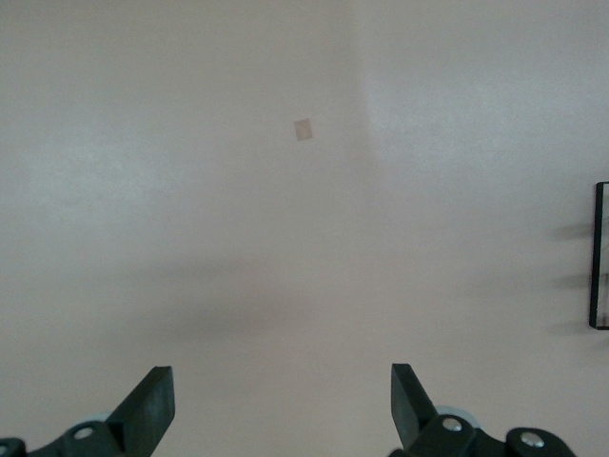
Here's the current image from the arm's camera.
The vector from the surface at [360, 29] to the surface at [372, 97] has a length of 0.098 m.
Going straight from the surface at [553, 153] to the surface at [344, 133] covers 0.311 m.
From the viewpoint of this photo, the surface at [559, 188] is 0.549 m away.
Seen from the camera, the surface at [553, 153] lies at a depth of 0.544 m.
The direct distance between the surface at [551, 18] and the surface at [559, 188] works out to 0.242 m.
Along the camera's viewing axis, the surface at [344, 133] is 0.555 m out.
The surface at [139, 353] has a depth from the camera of 0.614 m.
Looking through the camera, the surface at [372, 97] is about 0.547 m away.
